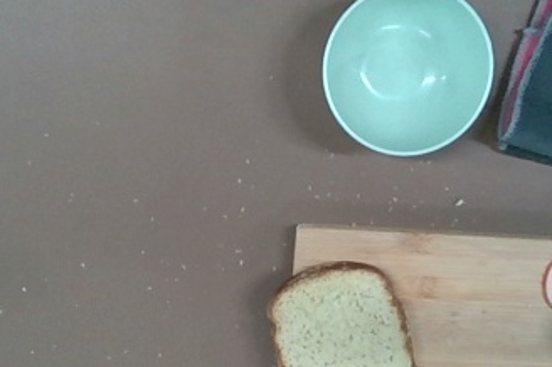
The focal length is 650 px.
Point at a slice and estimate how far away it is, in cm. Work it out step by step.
Pixel: (342, 339)
Opposite edges: (280, 363), (406, 327)
Size in pixels = √((406 − 280)² + (363 − 327)²) = 131 px
Physical size ≈ 10.5 cm
Distance = focal length × physical size / size in pixels = 650 × 10.5 / 131 = 52.1 cm
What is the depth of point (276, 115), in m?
0.51
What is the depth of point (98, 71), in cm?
50.6
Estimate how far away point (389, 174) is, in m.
0.53
